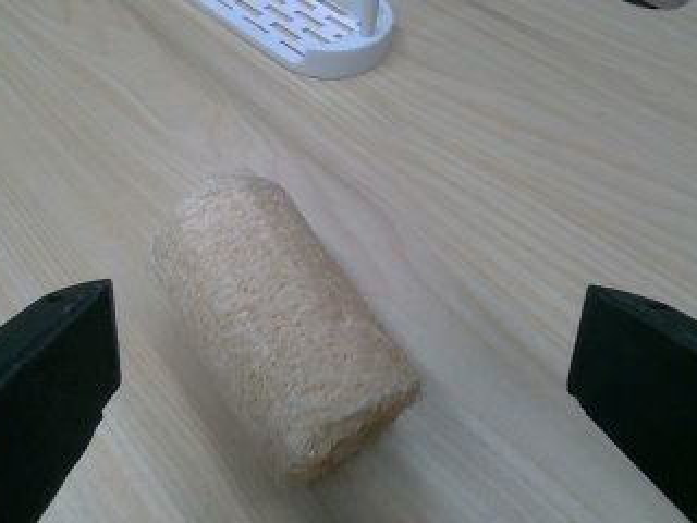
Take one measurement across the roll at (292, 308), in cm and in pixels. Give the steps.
Physical span ≈ 4.4 cm
Endpoints: (214, 367), (344, 270)
Span in pixels = √((344 − 214)² + (367 − 270)²) = 162 px
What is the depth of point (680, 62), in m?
0.25
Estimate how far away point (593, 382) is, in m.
0.08
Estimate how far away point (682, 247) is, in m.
0.19
